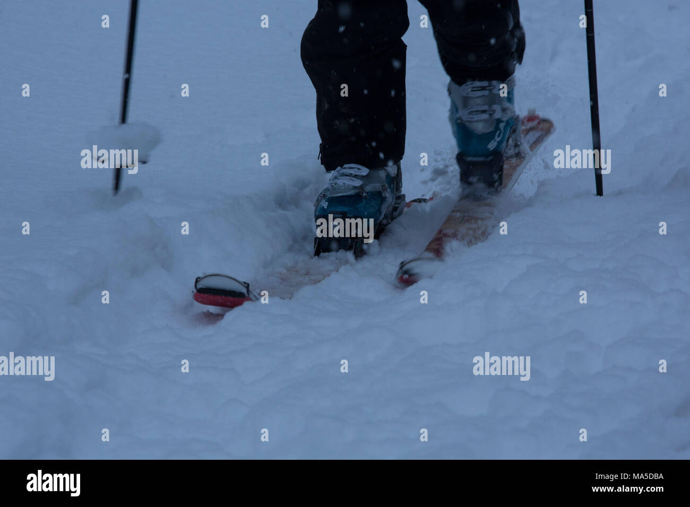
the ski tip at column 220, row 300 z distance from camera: 1.8 metres
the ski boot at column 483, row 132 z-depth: 2.3 metres
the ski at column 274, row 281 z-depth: 2.0 metres
